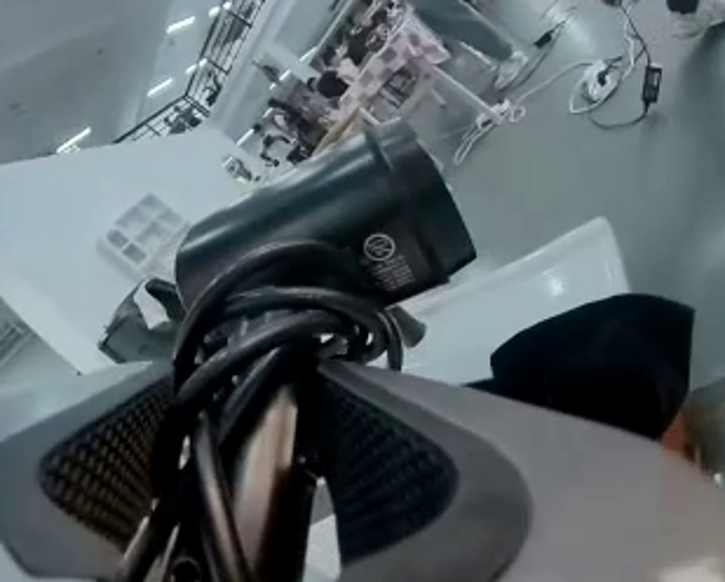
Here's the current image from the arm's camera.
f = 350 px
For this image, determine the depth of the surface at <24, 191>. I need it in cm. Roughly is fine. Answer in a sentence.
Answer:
The distance between the lens and the surface at <24, 191> is 280 centimetres.
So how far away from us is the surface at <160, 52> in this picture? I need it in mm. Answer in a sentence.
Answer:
The estimated depth of the surface at <160, 52> from the camera is 6186 millimetres.
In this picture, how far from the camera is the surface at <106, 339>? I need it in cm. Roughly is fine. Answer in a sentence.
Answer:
The surface at <106, 339> lies at roughly 248 centimetres from the camera.
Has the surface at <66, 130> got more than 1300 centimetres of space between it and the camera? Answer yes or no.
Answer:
no
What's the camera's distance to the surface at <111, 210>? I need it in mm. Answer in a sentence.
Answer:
Along the camera's viewing axis, the surface at <111, 210> is 3575 millimetres out.
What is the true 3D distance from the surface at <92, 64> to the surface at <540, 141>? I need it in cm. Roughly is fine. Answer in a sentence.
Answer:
The actual distance between the surface at <92, 64> and the surface at <540, 141> is close to 814 centimetres.
